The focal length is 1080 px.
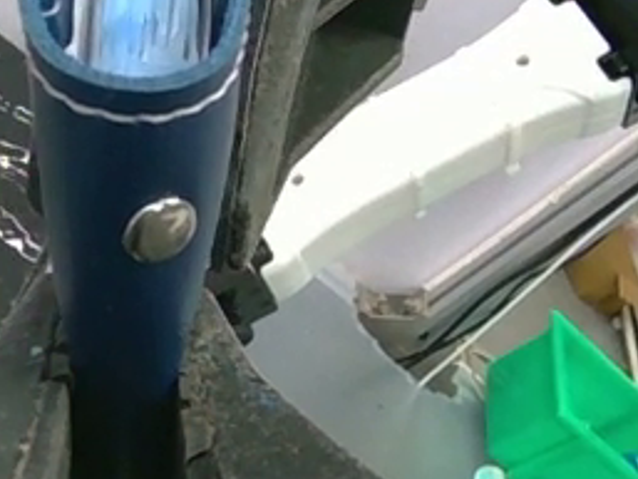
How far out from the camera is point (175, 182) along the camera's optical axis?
0.295ft

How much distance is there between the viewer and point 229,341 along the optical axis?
11.7 cm

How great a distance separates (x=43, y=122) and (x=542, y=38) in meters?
0.469

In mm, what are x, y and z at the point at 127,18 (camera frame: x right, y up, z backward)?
(-16, 18, -85)

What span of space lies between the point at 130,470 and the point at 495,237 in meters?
0.754

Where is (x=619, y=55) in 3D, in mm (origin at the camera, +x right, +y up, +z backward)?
(137, 86, -523)

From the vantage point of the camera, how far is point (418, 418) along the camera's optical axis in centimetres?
84.7

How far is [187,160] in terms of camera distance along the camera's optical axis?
89 mm

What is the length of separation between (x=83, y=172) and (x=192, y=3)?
1.7 centimetres

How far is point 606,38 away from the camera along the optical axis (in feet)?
1.727

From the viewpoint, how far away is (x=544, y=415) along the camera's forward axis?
866 millimetres

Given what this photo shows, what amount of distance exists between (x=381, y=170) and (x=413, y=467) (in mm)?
342

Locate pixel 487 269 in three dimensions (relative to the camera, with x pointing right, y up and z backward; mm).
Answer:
(124, -21, -853)

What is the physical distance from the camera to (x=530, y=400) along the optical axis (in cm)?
89.1

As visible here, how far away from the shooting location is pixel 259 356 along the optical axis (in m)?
0.743

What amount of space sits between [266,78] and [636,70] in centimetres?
39.7

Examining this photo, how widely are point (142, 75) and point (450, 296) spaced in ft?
2.607

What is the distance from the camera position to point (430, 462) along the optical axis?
81.9 centimetres
